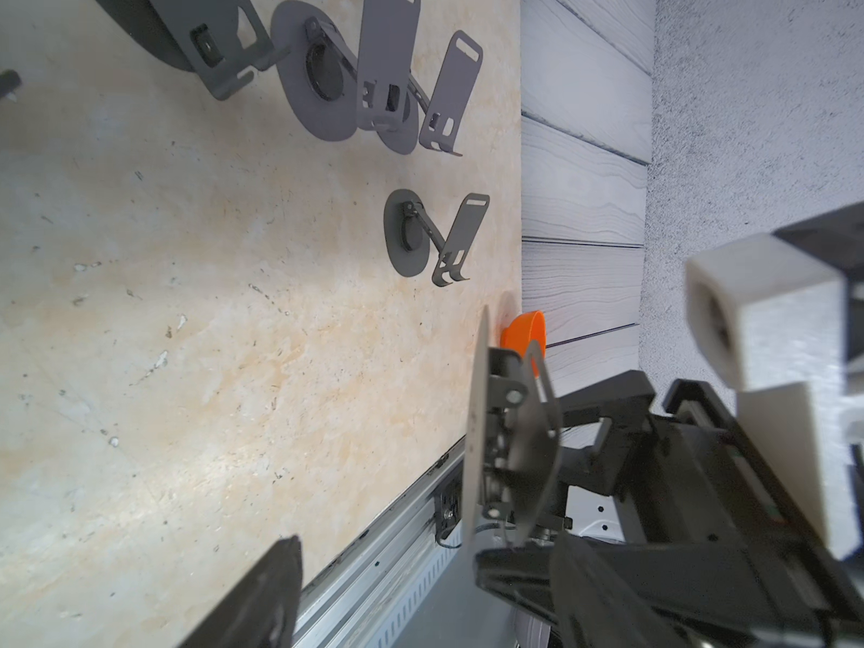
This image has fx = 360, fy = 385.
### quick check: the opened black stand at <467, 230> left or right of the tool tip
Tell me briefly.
right

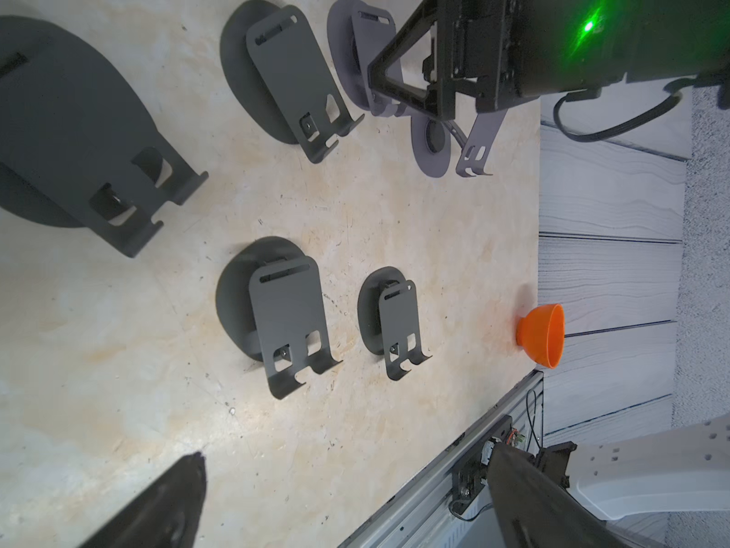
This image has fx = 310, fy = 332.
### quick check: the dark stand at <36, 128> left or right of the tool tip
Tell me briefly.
left

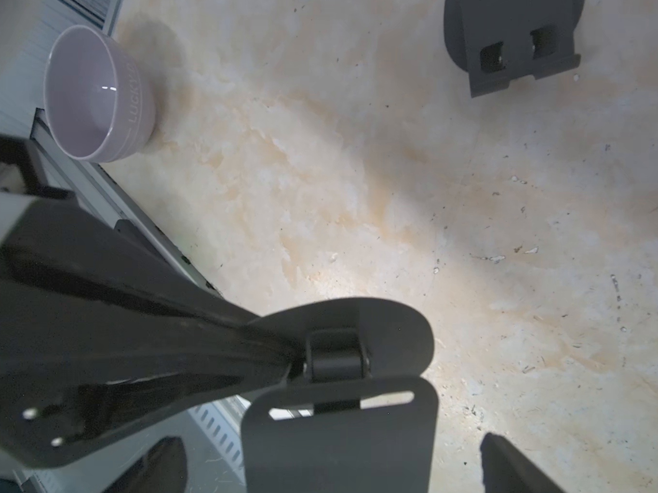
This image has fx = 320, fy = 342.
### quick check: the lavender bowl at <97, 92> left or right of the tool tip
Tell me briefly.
left

